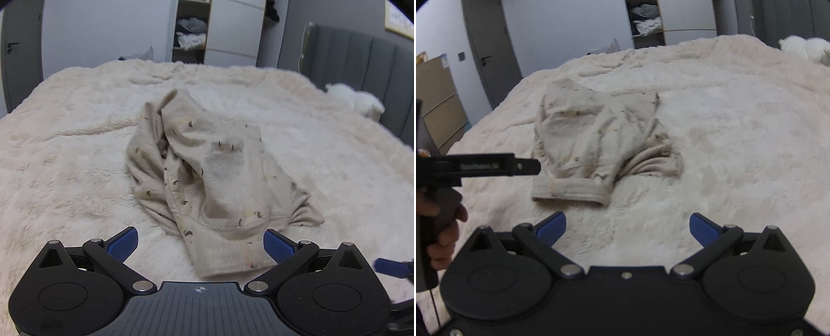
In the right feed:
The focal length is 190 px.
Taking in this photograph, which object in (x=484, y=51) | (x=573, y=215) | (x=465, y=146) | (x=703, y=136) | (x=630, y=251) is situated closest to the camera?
(x=630, y=251)

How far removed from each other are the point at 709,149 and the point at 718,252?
259 mm

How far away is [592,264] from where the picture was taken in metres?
0.187

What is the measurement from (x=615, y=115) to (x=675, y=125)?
122mm

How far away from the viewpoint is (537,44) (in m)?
1.890

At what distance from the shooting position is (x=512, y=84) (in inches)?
79.01

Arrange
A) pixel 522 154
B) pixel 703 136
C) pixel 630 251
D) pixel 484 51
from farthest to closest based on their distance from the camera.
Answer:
pixel 484 51
pixel 522 154
pixel 703 136
pixel 630 251

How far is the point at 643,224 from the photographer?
0.217 m

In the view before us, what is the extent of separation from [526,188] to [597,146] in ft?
0.497

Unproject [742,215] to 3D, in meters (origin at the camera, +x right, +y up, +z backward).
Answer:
(0.134, -0.056, -0.194)

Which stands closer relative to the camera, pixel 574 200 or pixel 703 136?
pixel 574 200

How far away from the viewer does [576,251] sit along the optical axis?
20.1cm

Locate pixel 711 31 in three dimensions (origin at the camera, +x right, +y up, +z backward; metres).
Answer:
(0.845, 1.375, -1.440)

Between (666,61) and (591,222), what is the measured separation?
1.016 metres

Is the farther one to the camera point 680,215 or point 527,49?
point 527,49

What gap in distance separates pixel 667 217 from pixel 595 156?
0.132m

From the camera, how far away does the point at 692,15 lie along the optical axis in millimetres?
1361

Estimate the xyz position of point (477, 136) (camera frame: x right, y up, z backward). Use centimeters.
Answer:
(-57.1, 12.2, -55.4)

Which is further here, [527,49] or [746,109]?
[527,49]

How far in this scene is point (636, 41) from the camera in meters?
1.686

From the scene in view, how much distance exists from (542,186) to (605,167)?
0.304ft

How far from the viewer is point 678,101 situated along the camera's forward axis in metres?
0.446

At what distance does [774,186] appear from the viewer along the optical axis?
204 millimetres
